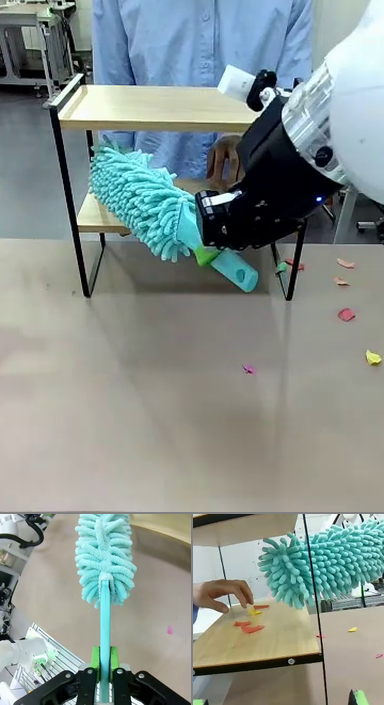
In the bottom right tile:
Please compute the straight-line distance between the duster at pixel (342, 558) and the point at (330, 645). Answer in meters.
About 0.416 m.
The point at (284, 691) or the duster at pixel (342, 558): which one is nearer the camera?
The duster at pixel (342, 558).
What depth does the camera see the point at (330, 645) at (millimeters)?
About 734 mm.
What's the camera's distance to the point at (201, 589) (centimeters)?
About 56.5 cm.
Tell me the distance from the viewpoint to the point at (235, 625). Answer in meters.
About 0.470 m.
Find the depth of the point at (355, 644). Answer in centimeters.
About 72.0 cm.
